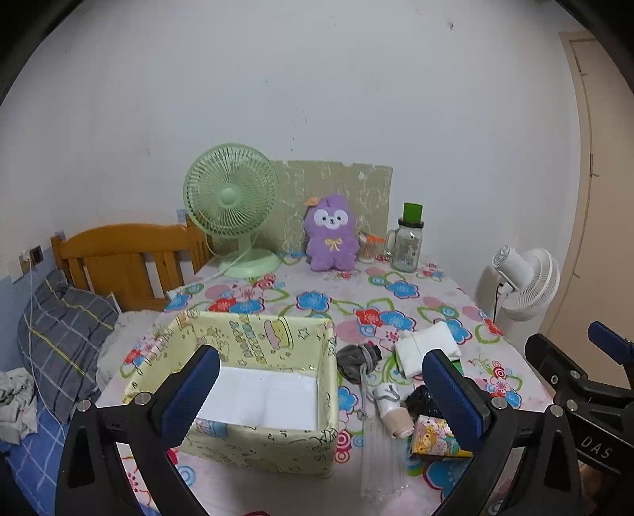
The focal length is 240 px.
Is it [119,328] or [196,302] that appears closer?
[196,302]

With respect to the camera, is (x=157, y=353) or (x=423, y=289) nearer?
(x=157, y=353)

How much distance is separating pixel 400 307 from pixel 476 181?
0.591 meters

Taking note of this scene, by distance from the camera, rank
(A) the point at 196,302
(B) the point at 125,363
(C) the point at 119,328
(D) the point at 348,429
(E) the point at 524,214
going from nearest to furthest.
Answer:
(D) the point at 348,429, (B) the point at 125,363, (A) the point at 196,302, (C) the point at 119,328, (E) the point at 524,214

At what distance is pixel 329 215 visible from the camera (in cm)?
65.1

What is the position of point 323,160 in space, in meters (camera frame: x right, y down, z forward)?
(0.013, -0.344, 0.663)

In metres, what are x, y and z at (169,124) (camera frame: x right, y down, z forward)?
(-0.484, -0.494, 0.563)

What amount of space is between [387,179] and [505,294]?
59.1 centimetres

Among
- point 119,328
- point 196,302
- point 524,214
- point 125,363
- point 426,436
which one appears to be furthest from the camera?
point 524,214

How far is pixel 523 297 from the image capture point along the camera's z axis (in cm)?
62.6

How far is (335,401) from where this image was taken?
0.182 m

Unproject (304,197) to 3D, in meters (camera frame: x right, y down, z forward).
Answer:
(-0.046, -0.240, 0.709)

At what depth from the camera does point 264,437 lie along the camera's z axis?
14.9cm

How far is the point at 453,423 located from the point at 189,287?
60.5 cm

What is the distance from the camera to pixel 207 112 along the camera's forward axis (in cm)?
56.5

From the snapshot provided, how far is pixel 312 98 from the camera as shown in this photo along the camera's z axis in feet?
1.883

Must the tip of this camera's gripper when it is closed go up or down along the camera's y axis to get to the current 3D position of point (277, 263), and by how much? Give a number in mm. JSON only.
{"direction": "up", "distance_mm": 74}

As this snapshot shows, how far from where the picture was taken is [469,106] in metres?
0.564

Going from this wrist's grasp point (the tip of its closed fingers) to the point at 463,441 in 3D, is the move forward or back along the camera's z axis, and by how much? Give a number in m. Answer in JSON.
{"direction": "back", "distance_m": 0.070}

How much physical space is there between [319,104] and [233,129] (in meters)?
0.268

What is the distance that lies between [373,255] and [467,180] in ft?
1.462

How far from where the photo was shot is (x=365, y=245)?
0.688 meters

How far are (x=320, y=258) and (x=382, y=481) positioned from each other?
1.737 ft

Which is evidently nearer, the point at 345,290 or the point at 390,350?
the point at 390,350

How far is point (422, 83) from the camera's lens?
21.32 inches

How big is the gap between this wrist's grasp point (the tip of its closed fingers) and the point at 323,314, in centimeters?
34.1

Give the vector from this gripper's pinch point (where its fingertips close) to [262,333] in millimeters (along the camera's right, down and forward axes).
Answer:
(-69, 34, 160)
